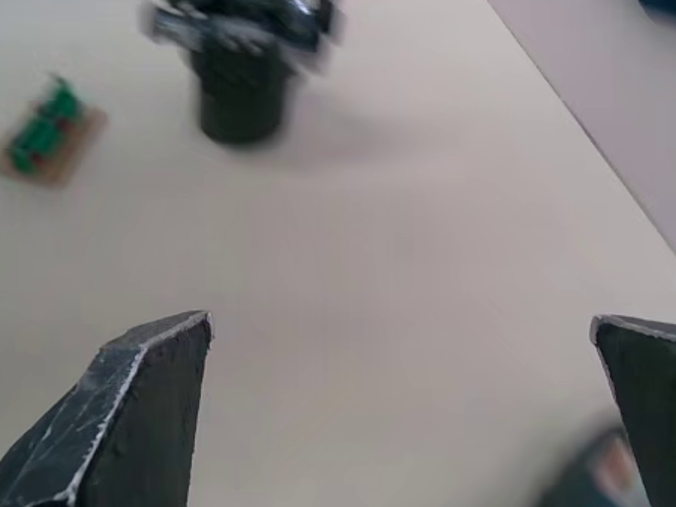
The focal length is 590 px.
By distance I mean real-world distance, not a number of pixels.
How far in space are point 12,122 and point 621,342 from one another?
0.278 m

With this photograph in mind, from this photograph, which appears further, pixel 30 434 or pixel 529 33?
pixel 529 33

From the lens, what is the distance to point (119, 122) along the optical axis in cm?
28.7

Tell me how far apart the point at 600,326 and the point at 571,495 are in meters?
0.107

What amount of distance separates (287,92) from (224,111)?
0.031m

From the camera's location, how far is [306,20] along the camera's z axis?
0.824 feet

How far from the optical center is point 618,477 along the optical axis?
0.183 metres

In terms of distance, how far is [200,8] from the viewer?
0.252 m

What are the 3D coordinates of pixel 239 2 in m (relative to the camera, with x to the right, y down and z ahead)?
(-0.041, -0.104, 0.250)

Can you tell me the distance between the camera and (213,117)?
28.2 centimetres

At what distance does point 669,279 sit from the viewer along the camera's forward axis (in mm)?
285

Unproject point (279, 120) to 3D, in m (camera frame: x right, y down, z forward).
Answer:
(-0.028, -0.064, 0.291)

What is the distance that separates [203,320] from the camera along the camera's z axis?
10.6 centimetres

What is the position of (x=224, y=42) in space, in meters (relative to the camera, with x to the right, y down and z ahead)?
(-0.047, -0.088, 0.251)

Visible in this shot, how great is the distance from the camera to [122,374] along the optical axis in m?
0.072

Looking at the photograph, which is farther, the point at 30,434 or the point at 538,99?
the point at 538,99

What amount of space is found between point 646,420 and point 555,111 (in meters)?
0.307

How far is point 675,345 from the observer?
0.249 feet
